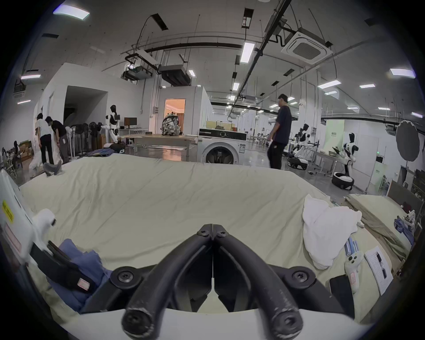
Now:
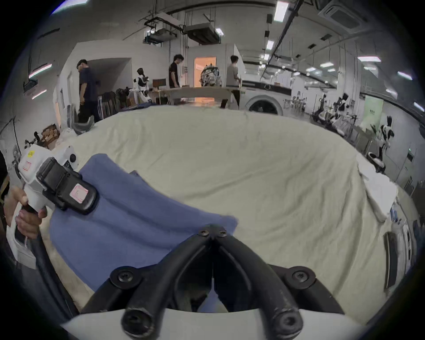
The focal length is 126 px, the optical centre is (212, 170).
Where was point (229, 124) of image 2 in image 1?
[169, 186]
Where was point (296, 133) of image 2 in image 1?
[234, 188]
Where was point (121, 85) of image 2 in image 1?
[95, 118]
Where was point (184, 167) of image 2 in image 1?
[119, 234]
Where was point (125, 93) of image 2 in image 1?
[97, 128]
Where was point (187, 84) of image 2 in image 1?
[155, 126]
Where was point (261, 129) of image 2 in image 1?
[197, 190]
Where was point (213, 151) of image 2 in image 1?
[143, 220]
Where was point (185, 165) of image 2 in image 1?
[120, 233]
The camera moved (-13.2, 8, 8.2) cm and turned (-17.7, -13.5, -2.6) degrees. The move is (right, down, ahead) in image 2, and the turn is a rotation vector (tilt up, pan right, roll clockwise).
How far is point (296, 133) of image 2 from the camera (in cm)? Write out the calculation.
In image 1: (234, 188)
Lens distortion: too large to triangulate
Depth ≈ 47.4 cm
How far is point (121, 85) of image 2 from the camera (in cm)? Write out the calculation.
In image 1: (95, 118)
Lens distortion: too large to triangulate
Depth ≈ 348.7 cm
